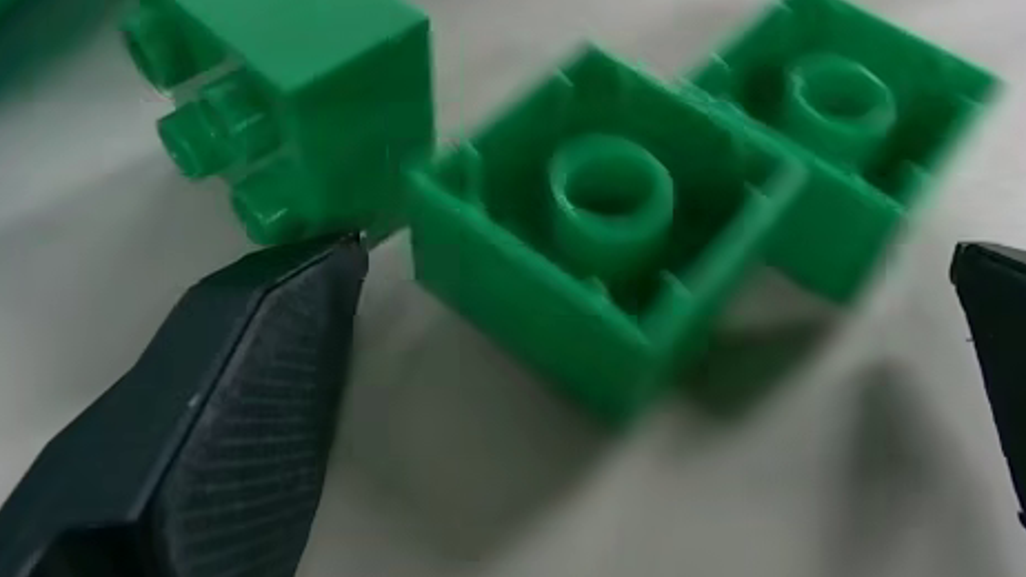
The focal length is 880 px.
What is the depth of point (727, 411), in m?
0.107
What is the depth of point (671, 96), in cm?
10.2
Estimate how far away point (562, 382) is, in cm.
10.3
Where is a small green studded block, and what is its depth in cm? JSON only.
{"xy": [287, 54], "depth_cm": 9.7}
